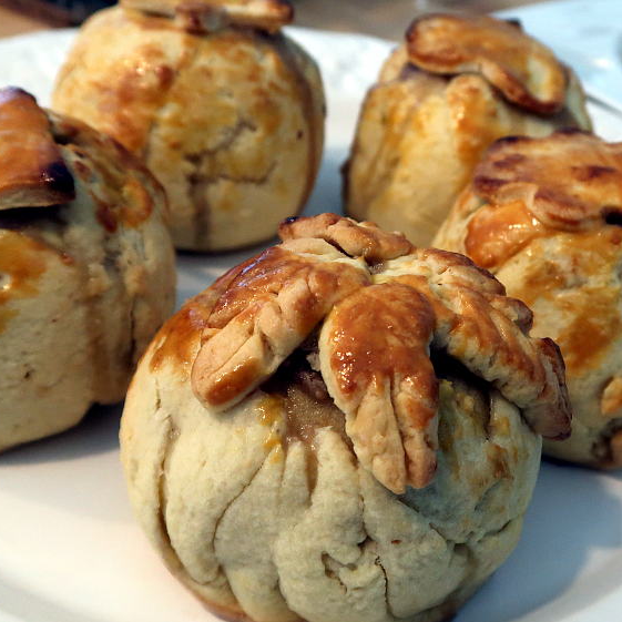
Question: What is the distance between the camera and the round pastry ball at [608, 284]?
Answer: 0.323 m or so.

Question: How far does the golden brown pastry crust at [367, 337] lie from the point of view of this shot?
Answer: Approximately 0.265 m.

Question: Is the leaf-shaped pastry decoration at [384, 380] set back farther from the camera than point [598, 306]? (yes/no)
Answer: no

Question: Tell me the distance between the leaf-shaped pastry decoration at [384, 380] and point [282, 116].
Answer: About 0.148 m apart.

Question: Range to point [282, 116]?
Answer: Somewhere near 0.386 m.

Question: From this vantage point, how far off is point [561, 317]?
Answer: Close to 0.323 m.

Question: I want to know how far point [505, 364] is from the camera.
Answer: Around 0.274 m.

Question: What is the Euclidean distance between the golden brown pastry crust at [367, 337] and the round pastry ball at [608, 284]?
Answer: Around 0.081 m, point to point.

